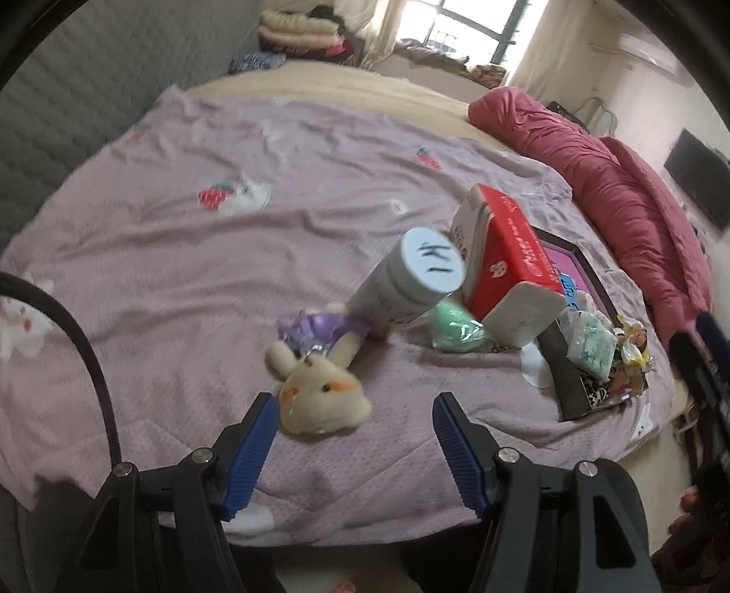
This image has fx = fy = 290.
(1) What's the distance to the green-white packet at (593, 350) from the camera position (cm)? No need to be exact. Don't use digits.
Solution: Twenty-three centimetres
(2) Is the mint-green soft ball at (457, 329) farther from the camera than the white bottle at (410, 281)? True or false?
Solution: True
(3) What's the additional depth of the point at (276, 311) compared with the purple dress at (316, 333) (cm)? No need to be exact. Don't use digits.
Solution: Three centimetres
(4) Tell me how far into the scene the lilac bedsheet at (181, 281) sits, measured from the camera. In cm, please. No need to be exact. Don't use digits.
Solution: Twenty-two centimetres
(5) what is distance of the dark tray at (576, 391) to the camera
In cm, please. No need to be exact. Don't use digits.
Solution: Twenty-four centimetres
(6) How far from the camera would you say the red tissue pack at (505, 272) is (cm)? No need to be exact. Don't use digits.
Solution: Twenty-four centimetres
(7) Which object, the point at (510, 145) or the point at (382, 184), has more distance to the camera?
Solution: The point at (510, 145)
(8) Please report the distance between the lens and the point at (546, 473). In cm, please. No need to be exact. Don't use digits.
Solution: Six centimetres
